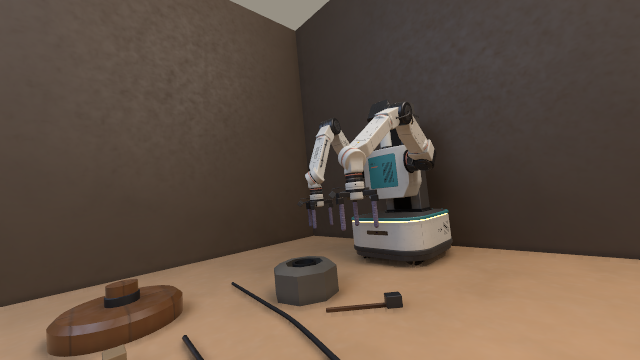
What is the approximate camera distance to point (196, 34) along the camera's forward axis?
2135 millimetres

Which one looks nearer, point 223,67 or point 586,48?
point 586,48

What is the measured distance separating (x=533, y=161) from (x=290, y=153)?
194.5cm

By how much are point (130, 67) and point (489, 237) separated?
2.627 metres

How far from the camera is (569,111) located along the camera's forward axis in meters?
1.285

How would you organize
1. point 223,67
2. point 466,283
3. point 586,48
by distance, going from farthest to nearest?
point 223,67
point 586,48
point 466,283

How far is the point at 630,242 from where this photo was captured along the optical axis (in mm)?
1151

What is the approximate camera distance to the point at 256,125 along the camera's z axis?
2423 millimetres

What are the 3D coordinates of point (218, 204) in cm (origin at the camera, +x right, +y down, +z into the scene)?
(-83.3, 20.1, 210.0)

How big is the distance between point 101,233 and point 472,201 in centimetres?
233.1

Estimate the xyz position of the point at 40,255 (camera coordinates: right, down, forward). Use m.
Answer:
(-1.543, 0.417, 1.414)

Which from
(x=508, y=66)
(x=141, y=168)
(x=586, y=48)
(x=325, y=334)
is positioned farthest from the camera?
(x=141, y=168)

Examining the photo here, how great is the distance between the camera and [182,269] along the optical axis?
1.758 meters

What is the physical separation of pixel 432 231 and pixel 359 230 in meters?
0.400

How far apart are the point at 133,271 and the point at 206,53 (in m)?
1.765

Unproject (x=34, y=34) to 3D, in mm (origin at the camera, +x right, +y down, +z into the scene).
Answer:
(-1666, -849, 1494)

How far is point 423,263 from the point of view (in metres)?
1.376

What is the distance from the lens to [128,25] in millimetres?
1815

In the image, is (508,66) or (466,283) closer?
(466,283)

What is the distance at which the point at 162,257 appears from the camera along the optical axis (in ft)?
5.896

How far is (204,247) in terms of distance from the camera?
1.991 metres

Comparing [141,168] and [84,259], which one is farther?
[141,168]

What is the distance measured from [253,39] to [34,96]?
1.690 m
